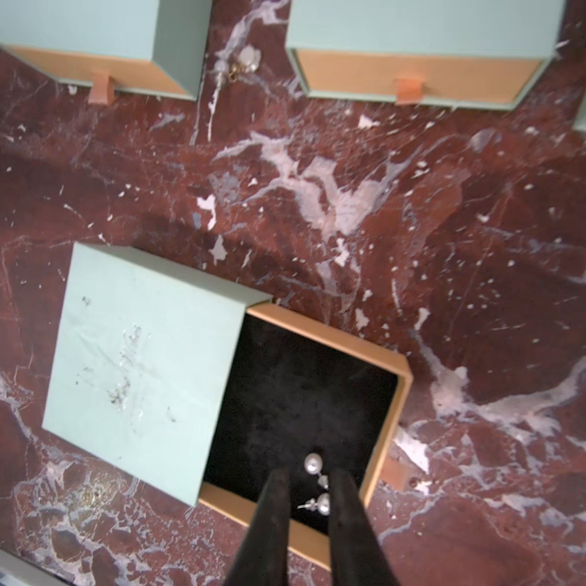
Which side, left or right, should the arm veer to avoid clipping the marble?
left
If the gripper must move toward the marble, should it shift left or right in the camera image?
right
